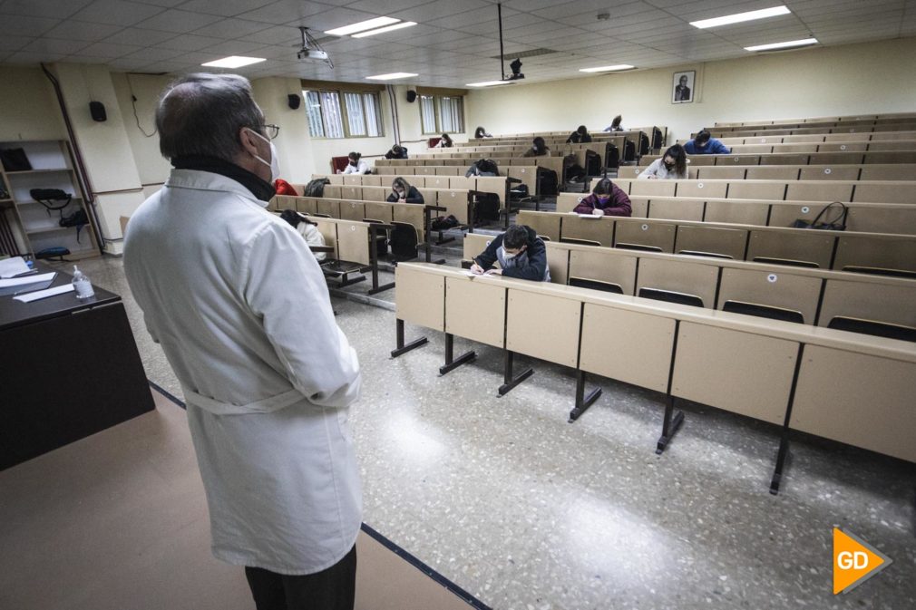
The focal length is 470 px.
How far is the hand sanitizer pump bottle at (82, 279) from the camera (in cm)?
248.8
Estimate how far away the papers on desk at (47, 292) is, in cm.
255.9
